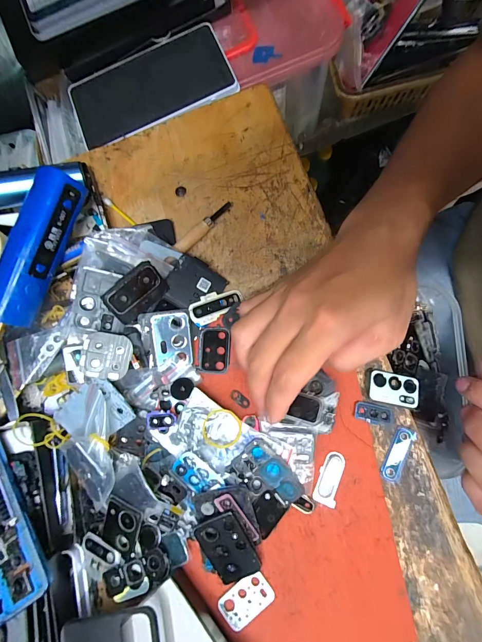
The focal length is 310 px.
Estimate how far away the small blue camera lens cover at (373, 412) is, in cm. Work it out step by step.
Edges: (354, 409), (392, 418)
True size: about 3.0 cm
Size in the image = sqrt((392 - 354)^2 + (418 - 409)^2) = 39 px
Distance from the camera = focal length * true size / size in the image = 310 * 3.0 / 39 = 23.8 cm
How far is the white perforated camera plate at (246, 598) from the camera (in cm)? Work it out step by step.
Edges: (223, 619), (267, 581)
True size: about 4.2 cm
Size in the image = sqrt((267 - 223)^2 + (619 - 581)^2) = 58 px
Distance from the camera = focal length * true size / size in the image = 310 * 4.2 / 58 = 22.4 cm
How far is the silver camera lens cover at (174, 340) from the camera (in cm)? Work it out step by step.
Edges: (160, 313), (160, 368)
True size: about 4.4 cm
Size in the image = 368 - 313 = 55 px
Distance from the camera = focal length * true size / size in the image = 310 * 4.4 / 55 = 24.8 cm
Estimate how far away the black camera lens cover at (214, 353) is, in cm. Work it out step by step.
Edges: (214, 328), (214, 373)
True size: about 3.7 cm
Size in the image = 373 - 328 = 45 px
Distance from the camera = focal length * true size / size in the image = 310 * 3.7 / 45 = 25.5 cm
